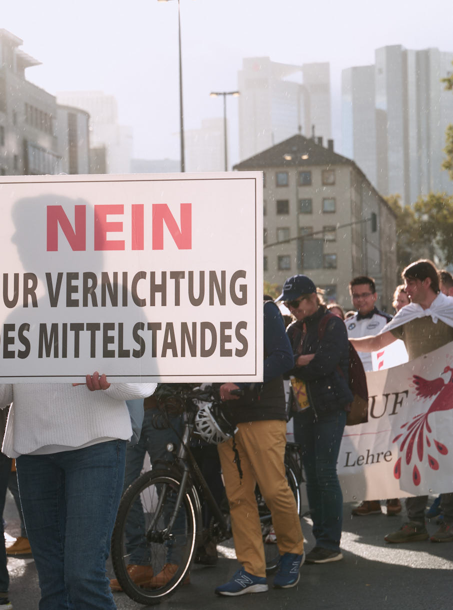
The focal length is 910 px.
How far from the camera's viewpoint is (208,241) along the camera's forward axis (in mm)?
3291

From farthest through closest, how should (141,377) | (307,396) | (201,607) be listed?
(307,396) > (201,607) > (141,377)

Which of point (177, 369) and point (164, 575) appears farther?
point (164, 575)

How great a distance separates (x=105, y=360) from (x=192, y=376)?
31 centimetres

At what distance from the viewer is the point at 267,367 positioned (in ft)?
17.9

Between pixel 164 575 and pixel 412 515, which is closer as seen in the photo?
pixel 164 575

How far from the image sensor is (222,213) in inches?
130

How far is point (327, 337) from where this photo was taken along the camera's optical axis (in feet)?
20.8

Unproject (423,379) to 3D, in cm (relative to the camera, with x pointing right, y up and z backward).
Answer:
(151, -57, -702)

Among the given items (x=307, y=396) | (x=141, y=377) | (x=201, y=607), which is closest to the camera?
(x=141, y=377)

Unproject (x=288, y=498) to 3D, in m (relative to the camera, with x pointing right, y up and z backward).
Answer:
(0.38, -1.18, -5.58)

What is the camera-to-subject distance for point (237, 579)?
544 centimetres

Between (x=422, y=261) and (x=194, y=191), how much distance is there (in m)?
3.96

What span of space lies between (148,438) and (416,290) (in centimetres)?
230

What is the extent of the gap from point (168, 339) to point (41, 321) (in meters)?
0.46

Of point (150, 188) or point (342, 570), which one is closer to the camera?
point (150, 188)

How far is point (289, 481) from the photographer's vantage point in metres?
6.46

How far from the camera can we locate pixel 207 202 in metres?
3.31

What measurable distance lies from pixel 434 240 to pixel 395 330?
150ft

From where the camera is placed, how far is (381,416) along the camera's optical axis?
7.22 m

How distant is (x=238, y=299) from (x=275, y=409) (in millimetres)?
2371

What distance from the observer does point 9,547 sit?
683 centimetres

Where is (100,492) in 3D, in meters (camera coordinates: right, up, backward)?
(-0.46, -0.68, -3.32)
